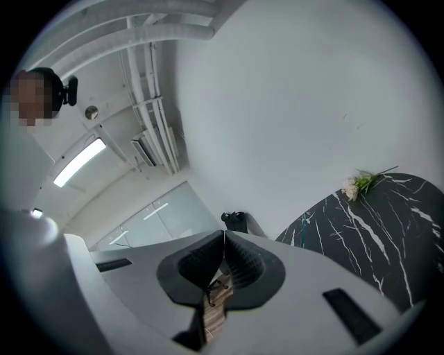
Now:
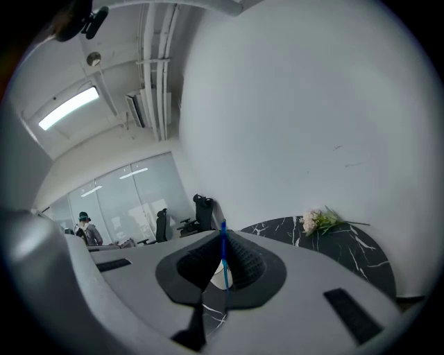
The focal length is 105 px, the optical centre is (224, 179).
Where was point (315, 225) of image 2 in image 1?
[357, 188]
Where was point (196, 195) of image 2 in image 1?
[224, 214]
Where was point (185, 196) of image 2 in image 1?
[212, 218]
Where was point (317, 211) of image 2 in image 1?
[352, 177]
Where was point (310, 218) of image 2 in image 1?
[350, 184]
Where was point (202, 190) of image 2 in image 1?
[229, 207]
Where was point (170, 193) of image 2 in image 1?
[197, 220]
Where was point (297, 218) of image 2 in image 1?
[337, 192]
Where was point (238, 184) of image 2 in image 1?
[267, 186]
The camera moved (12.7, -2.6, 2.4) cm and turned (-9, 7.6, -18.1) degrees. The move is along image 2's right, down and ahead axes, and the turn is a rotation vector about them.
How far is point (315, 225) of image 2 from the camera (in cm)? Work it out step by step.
Match in image 1: (357, 188)
Lens distortion: too large to triangulate
Depth by eye ~ 32.1 cm
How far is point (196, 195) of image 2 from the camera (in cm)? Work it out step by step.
Match in image 1: (224, 214)
Lens distortion: small
Without the rotation = (224, 214) rotated by (9, -7.6, 18.1) degrees = (202, 193)
Disparity in x = 202 - 196 = 6 px, too small to triangulate
Depth by eye ~ 239.5 cm
